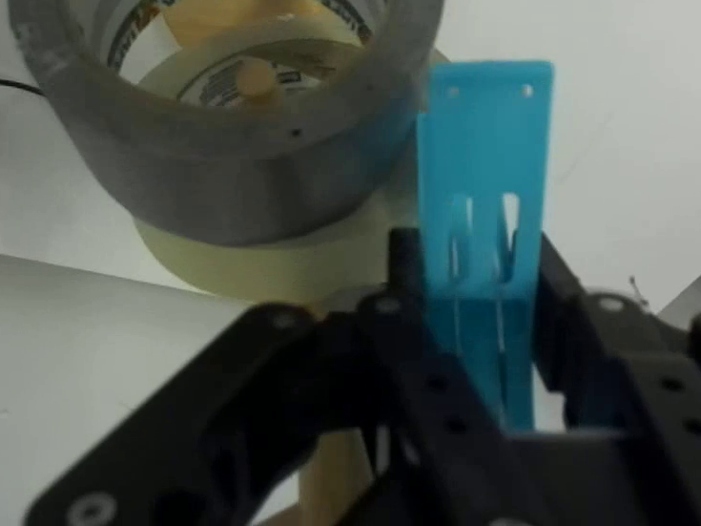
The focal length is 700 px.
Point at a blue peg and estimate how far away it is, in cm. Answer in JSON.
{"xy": [486, 162], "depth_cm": 13.8}
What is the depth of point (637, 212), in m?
0.55
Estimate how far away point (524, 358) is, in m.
0.15
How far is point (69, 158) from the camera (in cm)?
48.3
